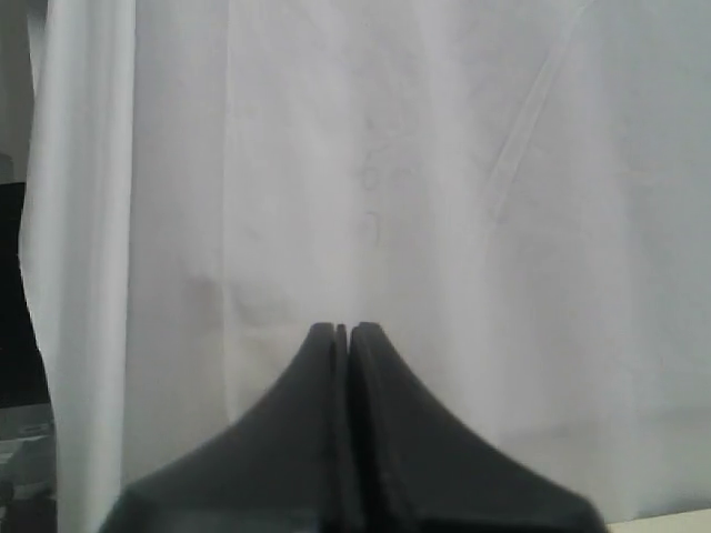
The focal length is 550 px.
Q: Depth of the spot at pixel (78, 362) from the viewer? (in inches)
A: around 24.4 inches
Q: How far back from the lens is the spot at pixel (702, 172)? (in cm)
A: around 67.6 centimeters
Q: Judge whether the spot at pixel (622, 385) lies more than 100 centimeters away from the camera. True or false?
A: false
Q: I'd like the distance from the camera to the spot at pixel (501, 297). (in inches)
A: around 26.5 inches
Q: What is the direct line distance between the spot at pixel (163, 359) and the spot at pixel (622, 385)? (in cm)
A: around 56.6 centimeters
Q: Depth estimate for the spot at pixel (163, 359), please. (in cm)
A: around 65.3 centimeters
